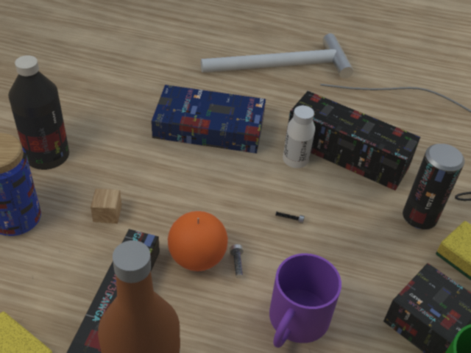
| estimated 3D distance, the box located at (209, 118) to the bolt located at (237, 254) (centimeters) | 26 |
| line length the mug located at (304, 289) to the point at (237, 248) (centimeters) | 11 |
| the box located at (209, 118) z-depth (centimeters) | 101 |
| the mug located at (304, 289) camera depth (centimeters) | 84 |
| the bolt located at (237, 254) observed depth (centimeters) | 86 |
